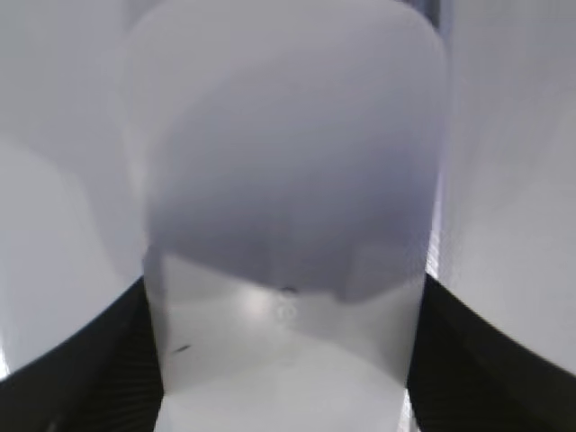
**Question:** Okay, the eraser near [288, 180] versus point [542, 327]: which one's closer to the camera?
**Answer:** That would be the eraser near [288, 180].

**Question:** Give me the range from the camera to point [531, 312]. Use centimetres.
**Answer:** 19.5 centimetres or so.

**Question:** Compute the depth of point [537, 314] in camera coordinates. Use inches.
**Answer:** 7.7 inches from the camera.

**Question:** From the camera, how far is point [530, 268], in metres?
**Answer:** The depth is 0.186 metres.

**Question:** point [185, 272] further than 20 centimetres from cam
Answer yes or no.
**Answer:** no

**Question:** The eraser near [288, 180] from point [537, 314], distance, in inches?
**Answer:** About 6.4 inches, straight-line.

